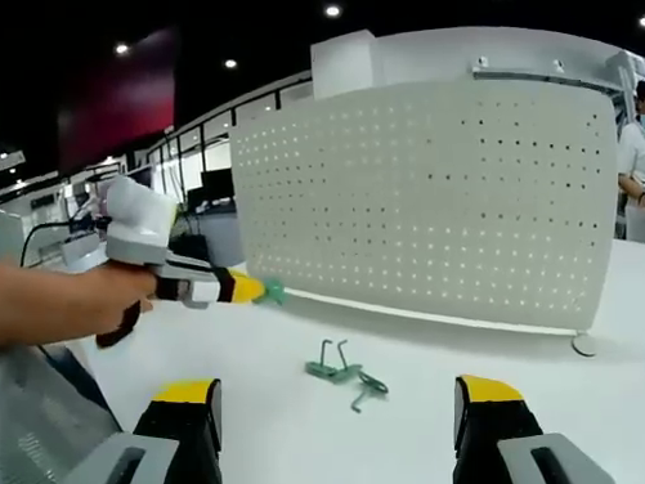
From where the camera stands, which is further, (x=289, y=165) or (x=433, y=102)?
(x=289, y=165)

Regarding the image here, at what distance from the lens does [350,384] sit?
0.30 metres

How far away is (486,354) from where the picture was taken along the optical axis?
0.989 ft

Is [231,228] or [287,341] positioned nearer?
[287,341]

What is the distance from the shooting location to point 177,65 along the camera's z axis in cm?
55.5

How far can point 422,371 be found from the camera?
0.30 m

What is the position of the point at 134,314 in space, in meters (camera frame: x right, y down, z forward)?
(-0.201, 0.074, 0.231)

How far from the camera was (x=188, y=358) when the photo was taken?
1.202 feet

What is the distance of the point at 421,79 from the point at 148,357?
9.969ft

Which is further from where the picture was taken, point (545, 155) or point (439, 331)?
point (439, 331)

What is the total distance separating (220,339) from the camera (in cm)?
42.0

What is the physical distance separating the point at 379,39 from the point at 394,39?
0.615 ft

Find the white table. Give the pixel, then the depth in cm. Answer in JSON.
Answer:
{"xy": [462, 361], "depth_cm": 30.2}

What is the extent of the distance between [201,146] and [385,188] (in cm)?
529.2

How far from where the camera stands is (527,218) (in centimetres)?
29.3

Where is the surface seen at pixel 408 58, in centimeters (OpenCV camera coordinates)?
(88.6, -198.6, 233.0)

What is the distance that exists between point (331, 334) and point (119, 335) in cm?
42.9

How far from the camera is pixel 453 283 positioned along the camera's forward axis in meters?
0.38
